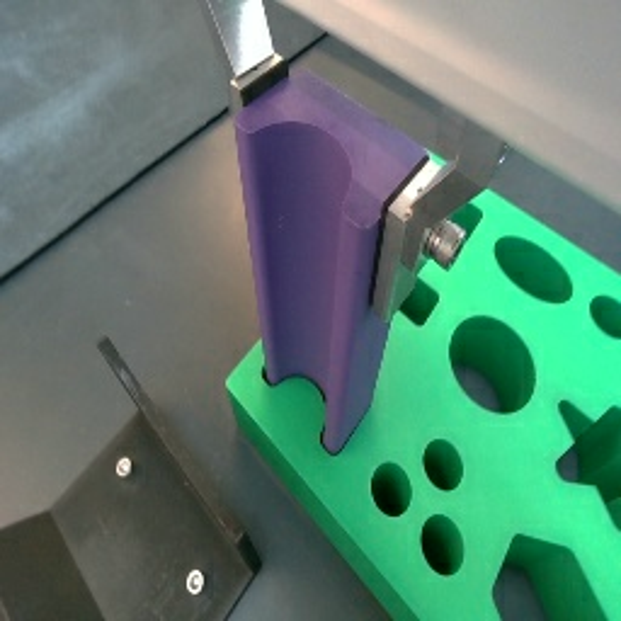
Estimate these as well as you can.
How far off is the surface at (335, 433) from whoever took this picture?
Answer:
It's 18 centimeters away.
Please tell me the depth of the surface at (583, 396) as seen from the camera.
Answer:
22 centimeters or so.
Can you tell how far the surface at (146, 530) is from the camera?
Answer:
I'd estimate 23 centimeters.
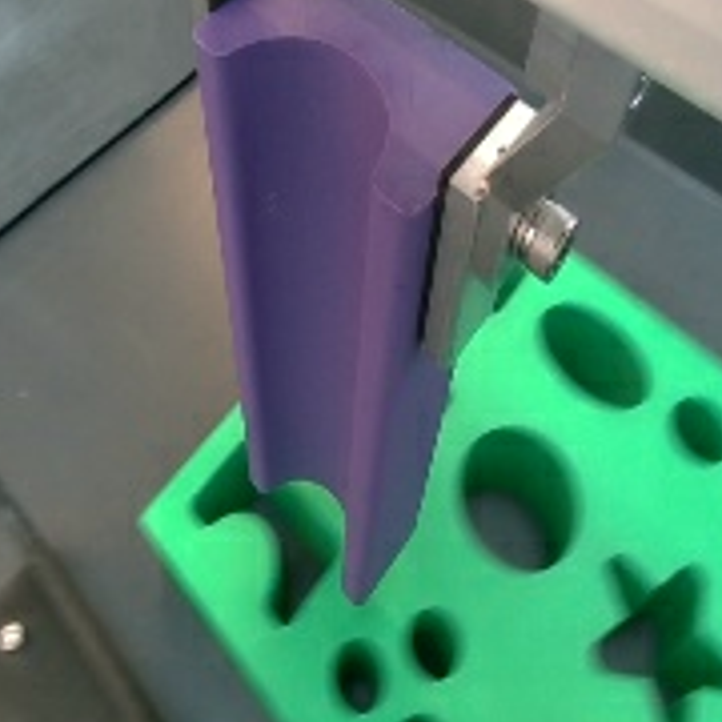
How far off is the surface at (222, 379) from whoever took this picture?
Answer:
It's 35 centimeters away.
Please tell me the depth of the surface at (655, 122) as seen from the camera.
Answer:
43 centimeters or so.
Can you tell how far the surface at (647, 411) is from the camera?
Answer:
I'd estimate 29 centimeters.
